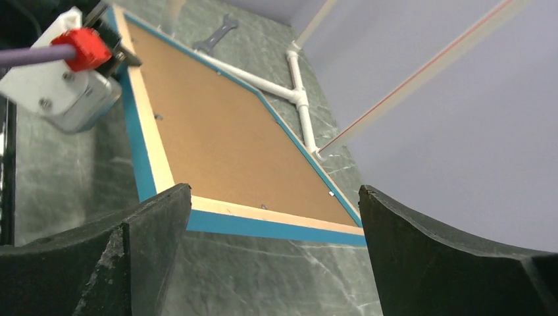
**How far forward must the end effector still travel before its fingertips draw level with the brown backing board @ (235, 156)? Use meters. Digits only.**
0.134

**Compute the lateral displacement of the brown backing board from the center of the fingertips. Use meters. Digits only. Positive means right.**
-0.052

